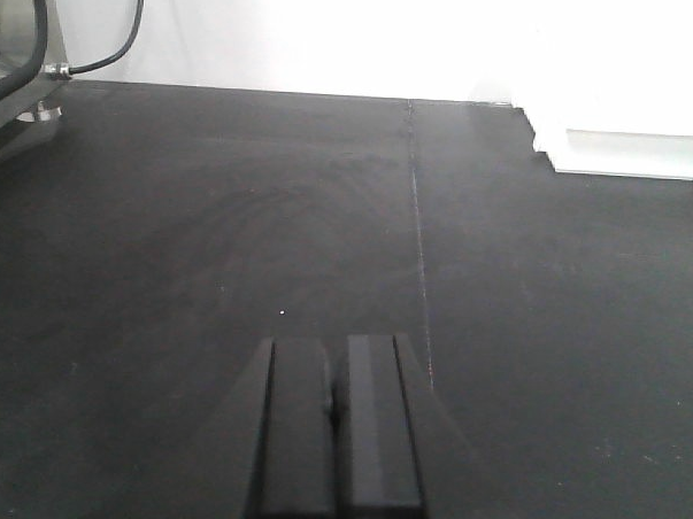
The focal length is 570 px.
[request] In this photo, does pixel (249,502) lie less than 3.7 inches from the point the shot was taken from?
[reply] Yes
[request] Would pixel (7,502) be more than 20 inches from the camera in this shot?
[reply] No
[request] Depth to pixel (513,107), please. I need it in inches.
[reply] It's 27.7 inches away.
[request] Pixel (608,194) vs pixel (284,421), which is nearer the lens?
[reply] Going with pixel (284,421).
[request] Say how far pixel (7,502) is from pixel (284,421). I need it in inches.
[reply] I get 9.1 inches.
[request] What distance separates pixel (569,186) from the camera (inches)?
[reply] It's about 20.9 inches away.
